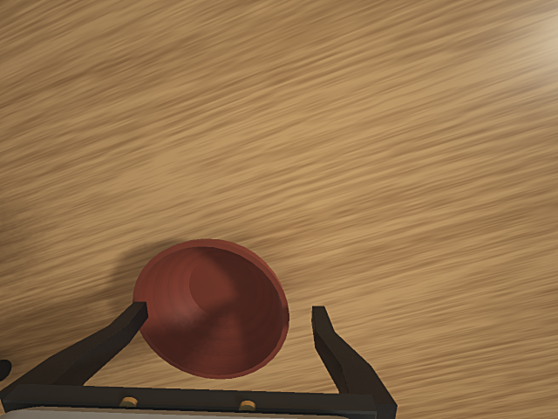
(1) how far away is the bowl at (213, 308) from the camera in this shot
Report lengths in meters.
Solution: 0.178 metres
(2) Which one is more distant from the lens: the surface at (371, 138) or the surface at (89, 333)?
Solution: the surface at (89, 333)
(3) From where this photo was taken, how far away is the surface at (184, 82)? Report lengths in meters.
Solution: 0.146 metres
(4) What's nearer the camera in this picture, the surface at (444, 281) or the surface at (269, 20)?
Solution: the surface at (269, 20)
(5) distance from camera to the surface at (338, 198)? Report lengths in meters.
Solution: 0.157 metres
(6) Looking at this photo, what's the depth of the surface at (213, 35)? Report lengths in meters.
Solution: 0.139 metres
